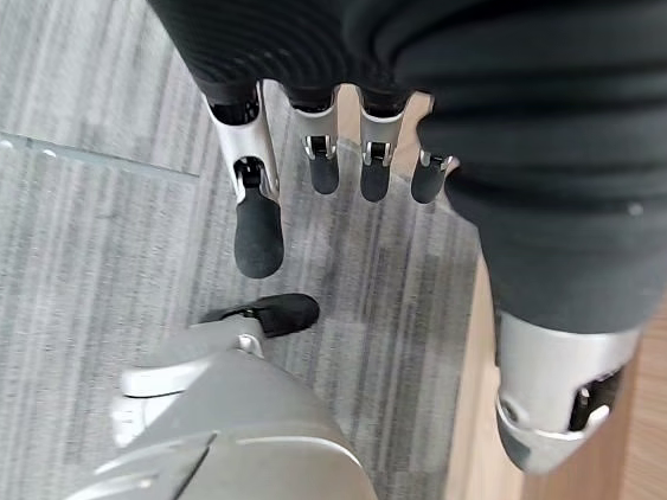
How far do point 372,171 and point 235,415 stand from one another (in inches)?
5.64

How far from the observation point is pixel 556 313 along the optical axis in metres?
0.058

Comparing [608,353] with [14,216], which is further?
[14,216]

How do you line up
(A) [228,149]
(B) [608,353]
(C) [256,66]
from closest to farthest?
(B) [608,353] → (C) [256,66] → (A) [228,149]

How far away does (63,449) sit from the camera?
0.522m

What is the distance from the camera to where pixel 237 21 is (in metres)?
0.069

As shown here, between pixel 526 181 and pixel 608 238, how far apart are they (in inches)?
0.51

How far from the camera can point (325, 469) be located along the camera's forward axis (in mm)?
144

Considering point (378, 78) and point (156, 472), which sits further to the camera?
point (156, 472)

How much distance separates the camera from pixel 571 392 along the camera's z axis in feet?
0.216

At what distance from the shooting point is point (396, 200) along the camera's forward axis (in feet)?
2.166

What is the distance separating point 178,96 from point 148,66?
5.8cm

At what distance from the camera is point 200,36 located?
75mm

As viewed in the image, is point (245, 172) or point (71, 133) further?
point (71, 133)

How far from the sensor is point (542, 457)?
0.079 metres

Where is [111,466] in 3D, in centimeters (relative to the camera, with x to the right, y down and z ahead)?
(-9.1, 8.9, 15.2)

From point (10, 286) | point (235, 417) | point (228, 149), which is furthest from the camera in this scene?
point (10, 286)

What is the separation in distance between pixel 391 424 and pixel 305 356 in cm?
19.7

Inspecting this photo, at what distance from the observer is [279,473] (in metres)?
0.136

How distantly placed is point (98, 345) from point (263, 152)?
553mm

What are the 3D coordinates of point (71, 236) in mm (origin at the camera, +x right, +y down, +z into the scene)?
(-374, -18, 554)

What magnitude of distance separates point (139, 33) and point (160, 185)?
228 millimetres

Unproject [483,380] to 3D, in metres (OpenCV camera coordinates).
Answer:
(0.250, 0.218, 0.596)
